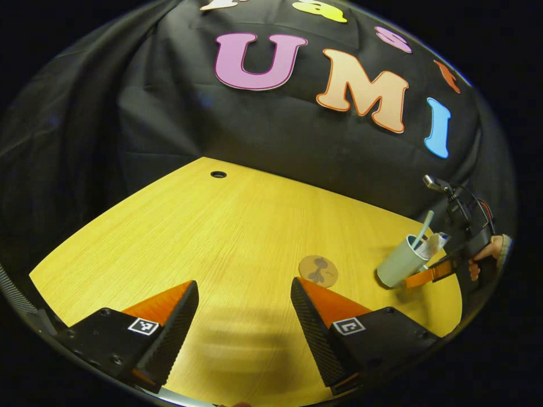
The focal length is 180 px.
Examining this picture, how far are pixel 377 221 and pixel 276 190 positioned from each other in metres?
0.362

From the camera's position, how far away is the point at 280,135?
0.565 metres

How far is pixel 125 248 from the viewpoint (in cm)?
21.8

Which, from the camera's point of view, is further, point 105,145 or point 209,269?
point 105,145

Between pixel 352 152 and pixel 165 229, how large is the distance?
1.978 ft

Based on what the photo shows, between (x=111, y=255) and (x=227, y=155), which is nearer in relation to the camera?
(x=111, y=255)

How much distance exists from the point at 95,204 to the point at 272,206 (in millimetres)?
695

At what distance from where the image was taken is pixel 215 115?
1.756ft

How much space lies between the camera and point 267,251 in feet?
1.026

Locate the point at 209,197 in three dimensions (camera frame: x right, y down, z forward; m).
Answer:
(-0.149, -0.017, 0.418)

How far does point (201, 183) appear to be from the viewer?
18.52 inches

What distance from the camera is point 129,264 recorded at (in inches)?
7.74

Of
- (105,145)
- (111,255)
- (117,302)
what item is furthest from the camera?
(105,145)

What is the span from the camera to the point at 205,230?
1.036ft

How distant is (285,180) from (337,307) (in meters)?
0.561

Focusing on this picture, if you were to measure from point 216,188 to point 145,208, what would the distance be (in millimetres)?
200

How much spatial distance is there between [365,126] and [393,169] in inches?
8.30

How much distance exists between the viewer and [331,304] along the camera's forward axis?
9.8 centimetres

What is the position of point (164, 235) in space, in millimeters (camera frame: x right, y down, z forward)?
(-187, 64, 275)

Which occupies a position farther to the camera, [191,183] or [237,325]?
[191,183]

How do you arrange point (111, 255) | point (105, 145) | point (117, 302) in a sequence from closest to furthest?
point (117, 302), point (111, 255), point (105, 145)

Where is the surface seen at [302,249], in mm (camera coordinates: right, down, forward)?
(63, 100, 342)

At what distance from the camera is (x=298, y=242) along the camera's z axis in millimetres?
355
